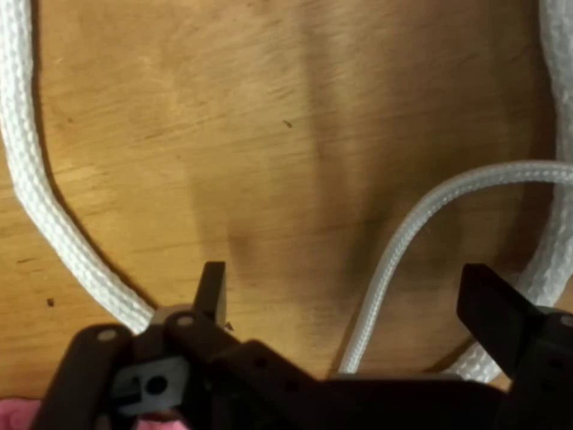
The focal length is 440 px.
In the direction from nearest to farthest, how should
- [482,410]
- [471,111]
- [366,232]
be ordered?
[482,410]
[471,111]
[366,232]

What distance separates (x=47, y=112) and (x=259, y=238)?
0.337ft

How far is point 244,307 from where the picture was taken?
0.19 m

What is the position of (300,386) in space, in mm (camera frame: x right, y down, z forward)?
(3, 33, 84)

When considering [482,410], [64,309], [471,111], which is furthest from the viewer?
[64,309]

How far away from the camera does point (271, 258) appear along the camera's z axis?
182 mm

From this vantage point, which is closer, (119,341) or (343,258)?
(119,341)

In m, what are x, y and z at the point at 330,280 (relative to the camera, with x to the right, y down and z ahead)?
(0.018, 0.027, 0.181)

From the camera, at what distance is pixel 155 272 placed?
19.5cm

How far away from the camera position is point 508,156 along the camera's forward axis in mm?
153

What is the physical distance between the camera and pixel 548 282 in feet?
0.52

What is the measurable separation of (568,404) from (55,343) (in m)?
0.22

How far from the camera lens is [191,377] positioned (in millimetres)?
111

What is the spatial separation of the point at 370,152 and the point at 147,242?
10.2 cm

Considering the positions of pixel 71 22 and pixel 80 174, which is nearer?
pixel 71 22

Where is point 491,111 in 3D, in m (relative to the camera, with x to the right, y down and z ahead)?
(0.067, -0.034, 0.149)

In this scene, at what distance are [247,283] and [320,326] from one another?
3.6 cm

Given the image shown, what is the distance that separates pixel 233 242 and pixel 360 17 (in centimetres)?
9.7

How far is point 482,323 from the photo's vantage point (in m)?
0.15

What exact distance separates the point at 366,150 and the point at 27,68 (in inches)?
5.34

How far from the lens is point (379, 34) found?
0.15 metres

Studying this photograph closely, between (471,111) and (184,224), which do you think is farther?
(184,224)

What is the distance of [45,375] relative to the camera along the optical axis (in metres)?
0.23
